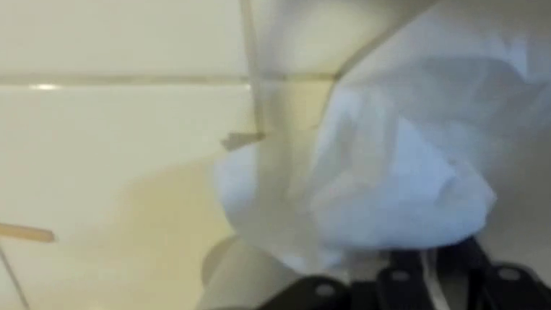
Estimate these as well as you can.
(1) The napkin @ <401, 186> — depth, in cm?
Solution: 13.6 cm
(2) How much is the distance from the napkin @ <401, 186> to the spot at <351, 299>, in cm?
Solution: 3.3 cm
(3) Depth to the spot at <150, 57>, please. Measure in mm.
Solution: 169 mm
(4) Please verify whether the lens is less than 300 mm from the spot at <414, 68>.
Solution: yes
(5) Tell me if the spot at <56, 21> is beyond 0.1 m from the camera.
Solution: yes
